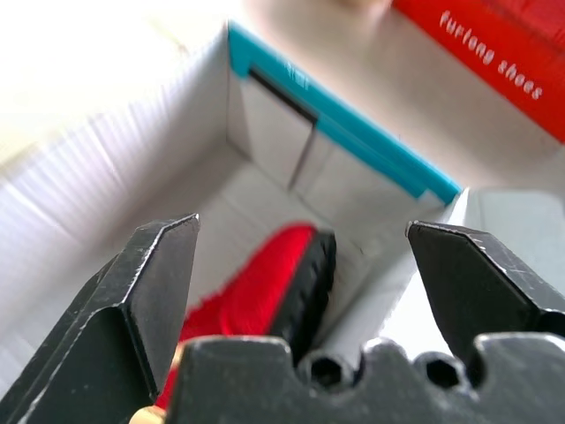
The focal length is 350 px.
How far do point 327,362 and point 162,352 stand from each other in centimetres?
3.4

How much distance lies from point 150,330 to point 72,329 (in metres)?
0.01

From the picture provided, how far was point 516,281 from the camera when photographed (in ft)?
0.20

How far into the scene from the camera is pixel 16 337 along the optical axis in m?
0.20

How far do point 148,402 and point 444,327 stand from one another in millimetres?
67

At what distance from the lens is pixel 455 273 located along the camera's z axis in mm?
78

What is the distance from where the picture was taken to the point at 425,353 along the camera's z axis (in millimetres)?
55

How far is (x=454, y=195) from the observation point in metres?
0.17

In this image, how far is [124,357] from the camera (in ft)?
0.20

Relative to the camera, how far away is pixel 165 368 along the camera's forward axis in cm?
7.1

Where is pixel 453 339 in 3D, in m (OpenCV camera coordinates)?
(0.040, 0.029, 0.078)

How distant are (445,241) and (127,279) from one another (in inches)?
2.75

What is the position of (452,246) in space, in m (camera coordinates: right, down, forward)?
(0.040, 0.008, 0.079)

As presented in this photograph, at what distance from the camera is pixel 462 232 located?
0.08 meters

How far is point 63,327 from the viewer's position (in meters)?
0.06

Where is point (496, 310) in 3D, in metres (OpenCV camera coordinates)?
(0.041, 0.019, 0.065)

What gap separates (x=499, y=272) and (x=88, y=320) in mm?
73
